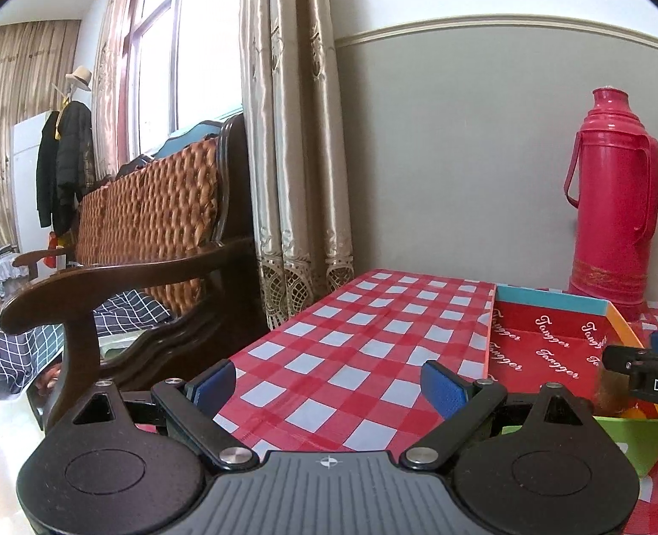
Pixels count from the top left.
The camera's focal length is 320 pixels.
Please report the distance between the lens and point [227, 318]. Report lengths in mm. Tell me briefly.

About 723 mm from the camera.

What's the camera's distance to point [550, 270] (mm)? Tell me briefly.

Maybe 506 mm.

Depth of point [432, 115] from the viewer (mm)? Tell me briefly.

571 mm.

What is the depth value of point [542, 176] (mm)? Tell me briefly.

Estimated at 481 mm.

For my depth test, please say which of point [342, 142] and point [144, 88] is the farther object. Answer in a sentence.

I'd go with point [144, 88].

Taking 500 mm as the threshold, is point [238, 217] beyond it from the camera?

Yes.

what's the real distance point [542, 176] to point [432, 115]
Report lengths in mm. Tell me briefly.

Around 249 mm.

